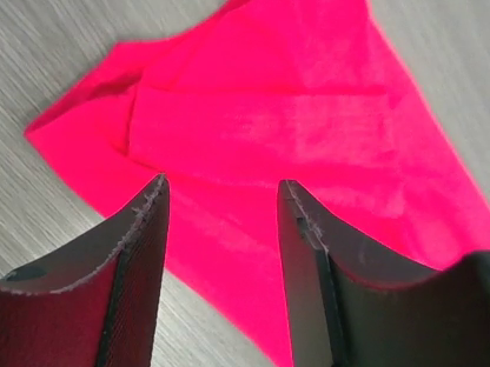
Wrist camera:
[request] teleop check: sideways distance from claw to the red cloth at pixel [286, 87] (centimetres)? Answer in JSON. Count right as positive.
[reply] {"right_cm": 4.0}
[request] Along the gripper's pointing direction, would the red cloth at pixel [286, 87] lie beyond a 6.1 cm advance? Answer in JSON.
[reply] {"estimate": true}
